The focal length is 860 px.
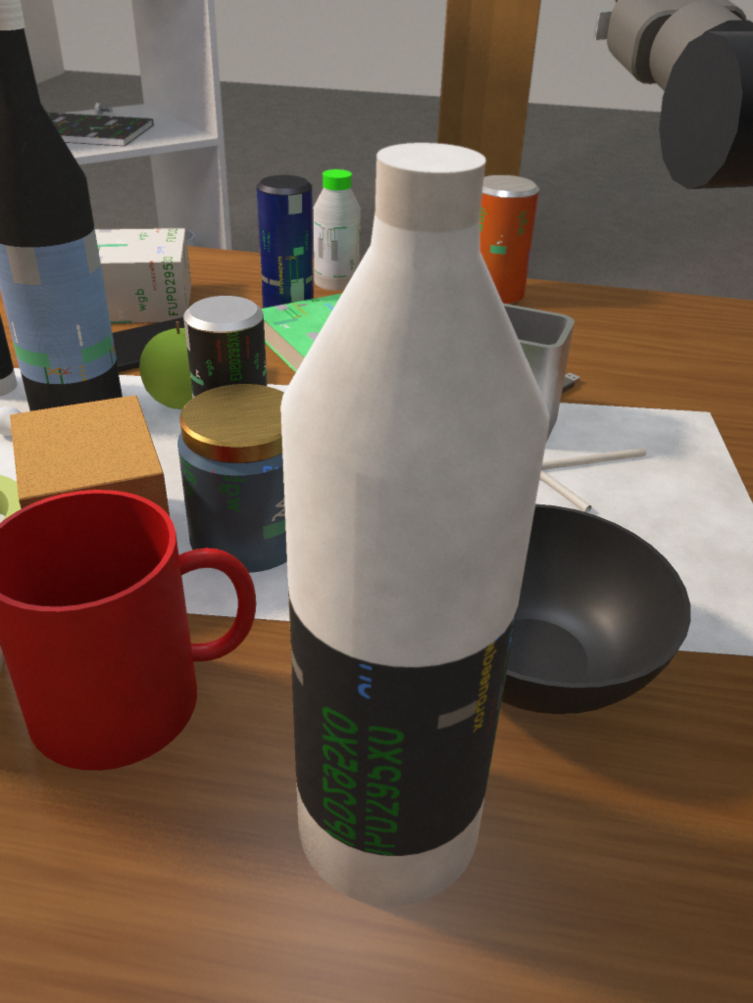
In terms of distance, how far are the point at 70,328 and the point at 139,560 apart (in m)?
0.271

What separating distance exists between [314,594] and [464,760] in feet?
0.328

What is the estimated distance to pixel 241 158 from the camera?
11.804 ft

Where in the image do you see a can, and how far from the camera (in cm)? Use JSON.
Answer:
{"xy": [508, 232], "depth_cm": 87.3}

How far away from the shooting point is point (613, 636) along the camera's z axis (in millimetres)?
510

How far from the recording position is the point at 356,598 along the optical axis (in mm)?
280

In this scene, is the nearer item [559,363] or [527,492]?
[527,492]

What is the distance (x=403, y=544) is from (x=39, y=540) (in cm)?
25.7

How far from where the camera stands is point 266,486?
1.706ft

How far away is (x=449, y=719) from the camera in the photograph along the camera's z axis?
1.033 feet

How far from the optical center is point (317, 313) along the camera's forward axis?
2.746ft

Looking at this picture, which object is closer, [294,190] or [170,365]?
[170,365]

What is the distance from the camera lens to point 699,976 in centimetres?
36.5

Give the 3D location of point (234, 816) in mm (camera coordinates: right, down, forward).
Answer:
(-69, 154, 419)

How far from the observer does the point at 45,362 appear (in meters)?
0.667

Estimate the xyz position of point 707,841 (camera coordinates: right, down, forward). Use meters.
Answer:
(0.160, 0.165, 0.416)

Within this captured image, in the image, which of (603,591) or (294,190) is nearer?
(603,591)

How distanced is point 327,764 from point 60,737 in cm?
16.1
